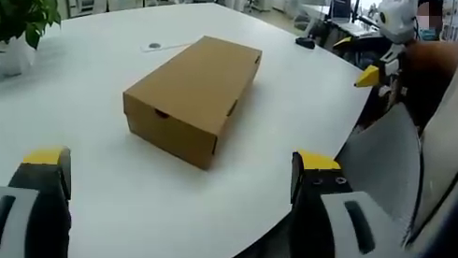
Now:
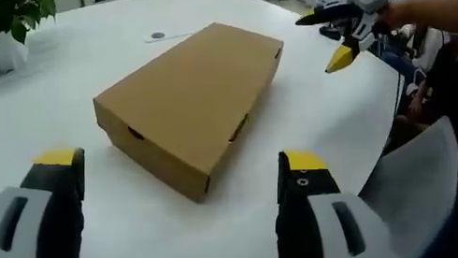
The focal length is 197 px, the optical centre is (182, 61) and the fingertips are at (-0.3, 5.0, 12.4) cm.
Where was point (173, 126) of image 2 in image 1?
[187, 108]
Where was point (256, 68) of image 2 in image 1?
[241, 71]
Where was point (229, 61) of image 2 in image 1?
[220, 65]
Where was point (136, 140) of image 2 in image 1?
[159, 120]
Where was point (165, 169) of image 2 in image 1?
[180, 141]
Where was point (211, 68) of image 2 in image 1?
[208, 71]
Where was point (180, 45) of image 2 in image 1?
[182, 53]
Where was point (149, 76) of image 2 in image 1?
[162, 76]
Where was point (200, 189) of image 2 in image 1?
[208, 151]
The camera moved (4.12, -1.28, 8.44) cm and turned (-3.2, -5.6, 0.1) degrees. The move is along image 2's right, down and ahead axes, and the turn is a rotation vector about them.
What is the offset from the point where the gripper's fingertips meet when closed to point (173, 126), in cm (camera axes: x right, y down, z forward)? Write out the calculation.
In image 1: (187, 108)
Lens distortion: small
With the camera's turn undone = (187, 108) rotated by (3.2, 5.6, -0.1) degrees = (206, 97)
Parallax in x = 206 - 173 = 33 px
Pixels from centre = 206 - 182 = 24 px
Depth = (focal length × move right - pixels from centre × move ahead) / parallax = (197 × 4.12 - 24 × 8.44) / 33 = (811.64 - 202.56) / 33 = 609.08 / 33 = 18.5 cm
Right of the camera ≈ -0.9 cm
Down from the camera ≈ 6.4 cm
From the fingertips = (right, down, depth) - fingertips = (-0.9, 6.4, 18.5) - (-0.3, 5.0, 12.4) = (-0.6, 1.4, 6.1) cm
Between the fingers? no
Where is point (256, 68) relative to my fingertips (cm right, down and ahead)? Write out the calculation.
In image 1: (241, 71)
Lens distortion: small
With the camera's turn undone = (241, 71) rotated by (3.2, 5.6, -0.1) degrees = (263, 60)
Parallax in y = 60 - 68 = -8 px, too small to triangulate
Depth by eye ≈ 26.2 cm
Right of the camera ≈ 10.4 cm
Down from the camera ≈ 1.0 cm
From the fingertips = (right, down, depth) - fingertips = (10.4, 1.0, 26.2) - (-0.3, 5.0, 12.4) = (10.7, -4.0, 13.8) cm
Between the fingers? no
